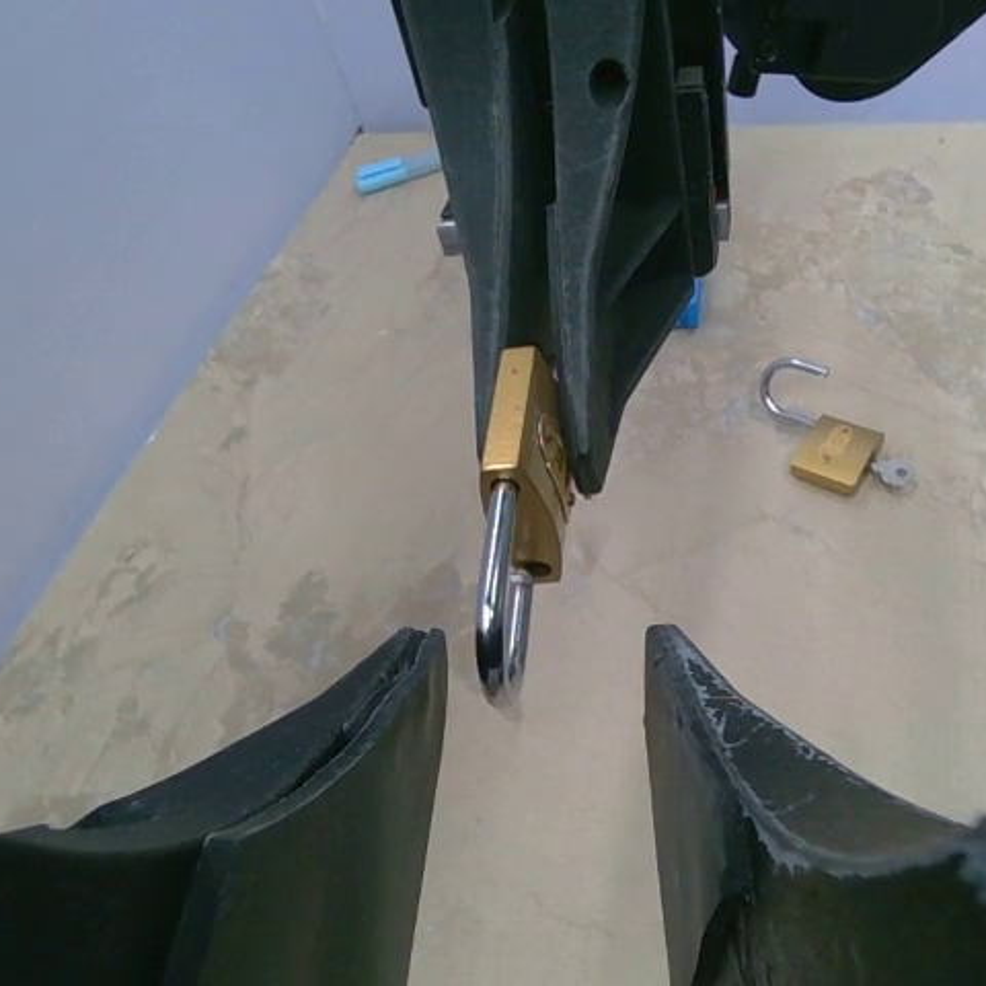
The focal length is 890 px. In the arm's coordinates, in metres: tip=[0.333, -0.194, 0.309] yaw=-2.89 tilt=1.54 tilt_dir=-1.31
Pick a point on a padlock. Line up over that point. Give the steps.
Padlock: pixel (839, 450)
Spot straight below the gripper: (541, 650)
Offset right in the image ~ 0.108 m
Offset up in the image ~ 0.286 m
Image right, in the arm's axes = (cos(yaw), sin(yaw)) = (cos(-2.89), sin(-2.89)) = (-0.969, -0.249)
Image up, in the arm's axes = (-sin(yaw), cos(yaw)) = (0.249, -0.969)
Move = offset right * image right + offset up * image up = 0.108 * (-0.969, -0.249) + 0.286 * (0.249, -0.969) = (-0.033, -0.304) m
Goal = tip + move = (0.333, -0.194) + (-0.033, -0.304) = (0.300, -0.498) m
Length of the move = sqrt((-0.033)**2 + (-0.304)**2) = 0.306 m
Already lined up (within 0.02 m)? 0.306 >= 0.02, so no
